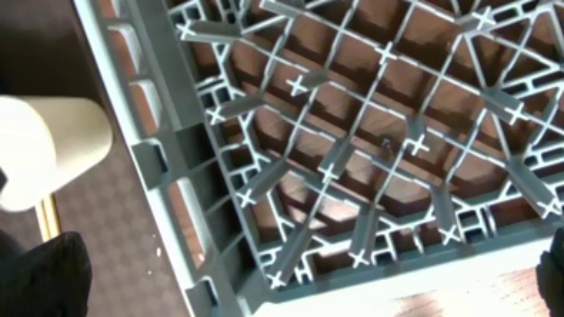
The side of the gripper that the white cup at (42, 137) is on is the left.
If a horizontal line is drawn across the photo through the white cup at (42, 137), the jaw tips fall below it.
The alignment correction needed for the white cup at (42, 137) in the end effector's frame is 180 mm to the left and 80 mm down.
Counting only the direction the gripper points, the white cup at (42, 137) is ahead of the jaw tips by 199 mm.
